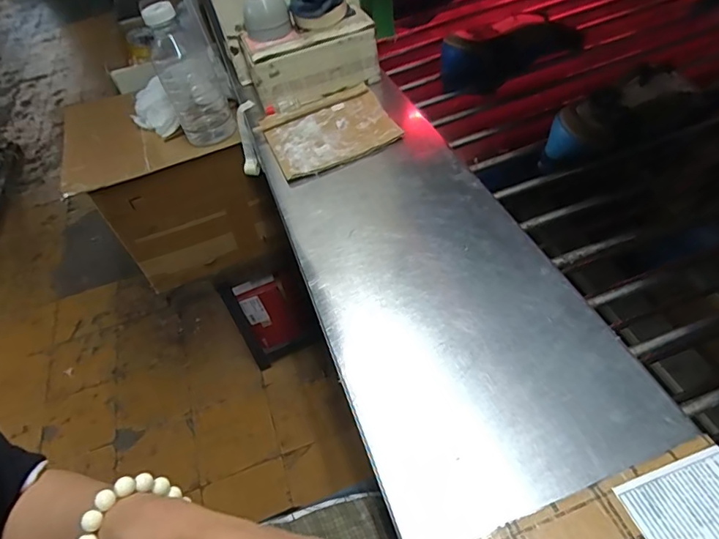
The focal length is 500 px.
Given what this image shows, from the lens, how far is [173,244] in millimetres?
1002

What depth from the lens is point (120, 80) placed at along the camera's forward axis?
108.7 cm

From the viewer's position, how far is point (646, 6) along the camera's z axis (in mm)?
930

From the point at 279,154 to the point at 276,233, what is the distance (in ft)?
1.343

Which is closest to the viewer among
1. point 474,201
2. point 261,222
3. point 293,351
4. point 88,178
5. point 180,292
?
point 474,201

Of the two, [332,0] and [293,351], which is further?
[293,351]

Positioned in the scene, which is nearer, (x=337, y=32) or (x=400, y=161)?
(x=400, y=161)

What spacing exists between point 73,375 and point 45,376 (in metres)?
0.110

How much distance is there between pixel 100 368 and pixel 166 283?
2.187 feet

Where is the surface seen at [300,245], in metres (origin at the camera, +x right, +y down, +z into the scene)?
(-0.067, -0.027, 0.566)

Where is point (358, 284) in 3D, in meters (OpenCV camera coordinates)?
(-0.001, 0.016, 0.515)

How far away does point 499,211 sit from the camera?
0.557 metres

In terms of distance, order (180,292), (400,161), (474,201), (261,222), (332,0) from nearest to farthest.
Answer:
(474,201) < (400,161) < (332,0) < (261,222) < (180,292)

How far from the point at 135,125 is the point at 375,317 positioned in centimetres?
76.4

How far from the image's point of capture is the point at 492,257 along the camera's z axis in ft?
1.687

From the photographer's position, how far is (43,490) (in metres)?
0.259

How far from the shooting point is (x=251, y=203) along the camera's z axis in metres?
0.997

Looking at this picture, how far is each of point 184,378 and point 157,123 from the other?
2.665 feet

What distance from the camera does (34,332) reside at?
172.0 centimetres

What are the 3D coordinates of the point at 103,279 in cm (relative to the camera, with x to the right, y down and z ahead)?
(-96.9, 3.7, 188.3)

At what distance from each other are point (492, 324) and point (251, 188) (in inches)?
25.42

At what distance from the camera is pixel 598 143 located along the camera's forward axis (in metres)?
0.631

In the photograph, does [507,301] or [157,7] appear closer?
[507,301]
